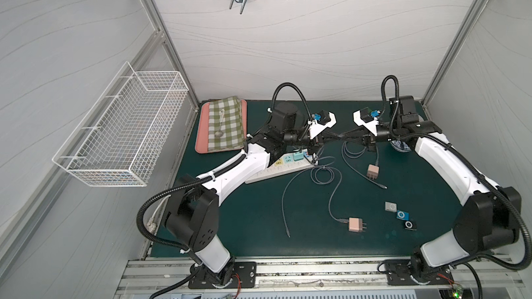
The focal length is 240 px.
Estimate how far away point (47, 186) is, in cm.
51.3
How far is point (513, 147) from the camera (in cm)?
76.6
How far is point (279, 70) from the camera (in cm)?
117.4
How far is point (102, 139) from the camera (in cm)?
64.2
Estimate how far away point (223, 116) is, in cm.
115.9
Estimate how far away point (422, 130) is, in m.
0.60
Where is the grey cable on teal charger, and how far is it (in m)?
(283, 217), 0.874 m
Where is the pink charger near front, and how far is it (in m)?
(355, 224), 0.828 m
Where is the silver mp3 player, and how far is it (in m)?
(389, 206), 0.890 m
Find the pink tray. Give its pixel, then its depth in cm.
(201, 144), 105.5 cm
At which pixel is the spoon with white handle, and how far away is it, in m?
(220, 134), 1.091 m
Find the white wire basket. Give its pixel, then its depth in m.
(121, 139), 0.693 m
